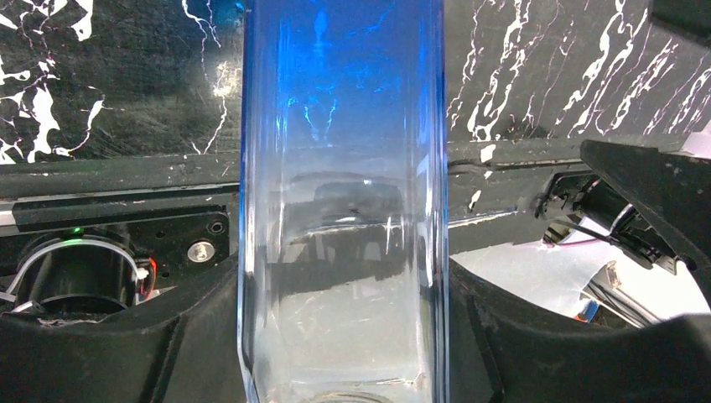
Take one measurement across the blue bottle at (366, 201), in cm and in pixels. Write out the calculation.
True span ≈ 5.6 cm
Opposite edges: (241, 201), (445, 201)
Span in pixels = 445 - 241 = 204 px
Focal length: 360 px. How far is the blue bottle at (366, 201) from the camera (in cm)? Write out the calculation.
Depth = focal length × true span / span in pixels = 360 × 5.6 / 204 = 9.9 cm
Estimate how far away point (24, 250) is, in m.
0.231
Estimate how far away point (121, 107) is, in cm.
21.3
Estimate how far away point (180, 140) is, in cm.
24.0
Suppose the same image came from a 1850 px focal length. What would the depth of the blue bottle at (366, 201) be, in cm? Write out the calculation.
Depth = focal length × true span / span in pixels = 1850 × 5.6 / 204 = 50.8 cm
